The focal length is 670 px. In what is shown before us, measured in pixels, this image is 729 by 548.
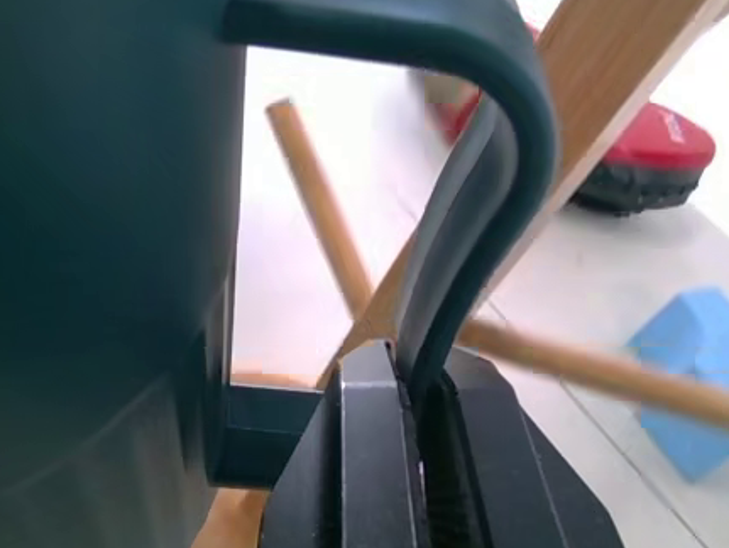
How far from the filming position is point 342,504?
6.1 cm

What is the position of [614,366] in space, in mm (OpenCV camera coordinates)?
(56, 21, 153)

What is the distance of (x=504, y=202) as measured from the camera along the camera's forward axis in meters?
0.066

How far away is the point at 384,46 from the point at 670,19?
89mm

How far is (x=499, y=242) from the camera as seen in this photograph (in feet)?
0.223

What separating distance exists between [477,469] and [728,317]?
14.53 inches

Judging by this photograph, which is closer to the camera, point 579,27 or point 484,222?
point 484,222

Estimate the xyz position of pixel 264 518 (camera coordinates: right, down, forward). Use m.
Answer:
(-0.010, 0.024, 0.062)

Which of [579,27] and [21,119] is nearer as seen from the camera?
[21,119]

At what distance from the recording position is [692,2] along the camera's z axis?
0.122m

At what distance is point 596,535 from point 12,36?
63mm

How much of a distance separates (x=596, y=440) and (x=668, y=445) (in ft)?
0.134

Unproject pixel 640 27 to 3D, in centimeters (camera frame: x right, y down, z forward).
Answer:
(4.9, -4.4, 12.7)

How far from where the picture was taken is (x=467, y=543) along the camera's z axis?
63mm

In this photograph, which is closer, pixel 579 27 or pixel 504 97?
pixel 504 97

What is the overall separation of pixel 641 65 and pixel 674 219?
0.471 m

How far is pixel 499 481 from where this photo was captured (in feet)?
0.214

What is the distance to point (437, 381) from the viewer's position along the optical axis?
8.0 cm

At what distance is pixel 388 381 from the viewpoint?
0.078 metres

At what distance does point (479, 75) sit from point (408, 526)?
0.041 meters

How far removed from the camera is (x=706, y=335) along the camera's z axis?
1.184 feet

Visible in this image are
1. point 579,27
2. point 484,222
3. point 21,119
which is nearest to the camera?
point 21,119

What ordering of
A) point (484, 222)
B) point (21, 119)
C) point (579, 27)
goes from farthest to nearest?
point (579, 27)
point (484, 222)
point (21, 119)
